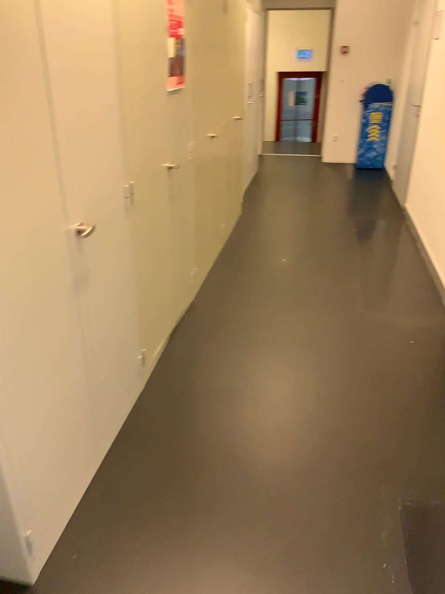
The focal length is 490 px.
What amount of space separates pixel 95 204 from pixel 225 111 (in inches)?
99.5

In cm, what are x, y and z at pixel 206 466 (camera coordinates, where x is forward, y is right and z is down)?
(194, -6, 69)

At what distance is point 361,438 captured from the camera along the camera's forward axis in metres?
2.09

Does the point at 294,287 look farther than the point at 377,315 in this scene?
Yes

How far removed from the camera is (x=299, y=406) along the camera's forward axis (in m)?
2.28

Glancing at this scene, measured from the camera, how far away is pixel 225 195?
4.17 m

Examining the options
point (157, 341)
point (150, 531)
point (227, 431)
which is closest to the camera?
point (150, 531)

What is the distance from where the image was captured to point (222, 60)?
3.66m

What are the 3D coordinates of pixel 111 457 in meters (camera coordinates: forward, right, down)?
(2.00, -0.45, 0.67)

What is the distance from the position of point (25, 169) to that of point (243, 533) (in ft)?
4.37

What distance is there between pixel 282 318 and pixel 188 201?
0.91 m

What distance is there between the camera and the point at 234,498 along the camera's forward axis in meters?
1.80

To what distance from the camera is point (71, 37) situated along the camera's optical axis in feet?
4.70

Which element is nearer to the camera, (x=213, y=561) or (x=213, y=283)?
(x=213, y=561)

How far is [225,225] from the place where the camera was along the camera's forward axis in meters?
4.25

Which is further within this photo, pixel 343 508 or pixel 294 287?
pixel 294 287

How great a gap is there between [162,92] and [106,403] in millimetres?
1420

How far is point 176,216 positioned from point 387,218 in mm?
2971

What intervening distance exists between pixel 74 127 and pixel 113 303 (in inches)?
27.8

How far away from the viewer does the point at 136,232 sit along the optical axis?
2.12 meters

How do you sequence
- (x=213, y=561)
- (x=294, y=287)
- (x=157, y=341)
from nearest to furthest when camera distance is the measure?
(x=213, y=561), (x=157, y=341), (x=294, y=287)

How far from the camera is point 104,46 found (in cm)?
163

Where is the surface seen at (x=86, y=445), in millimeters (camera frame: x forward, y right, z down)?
(1819, -500, 570)
